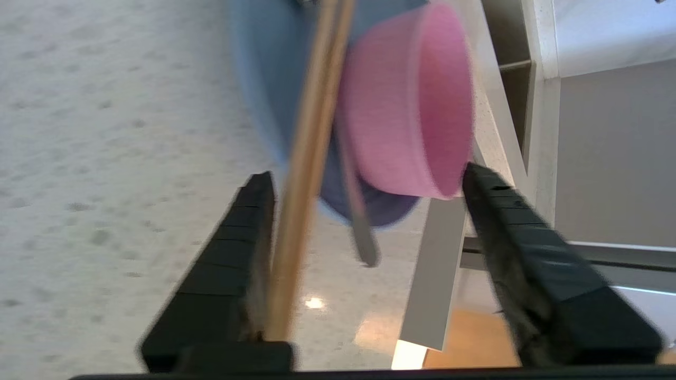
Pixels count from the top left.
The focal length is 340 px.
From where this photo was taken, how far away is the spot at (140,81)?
Approximately 120 millimetres.
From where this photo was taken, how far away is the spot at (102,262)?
Approximately 111 millimetres.
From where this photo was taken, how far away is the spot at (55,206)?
Approximately 101 millimetres.
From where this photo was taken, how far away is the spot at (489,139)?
Approximately 568 millimetres.
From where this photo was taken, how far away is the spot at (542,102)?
Approximately 936 millimetres.
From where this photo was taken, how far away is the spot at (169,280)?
Approximately 129 millimetres.
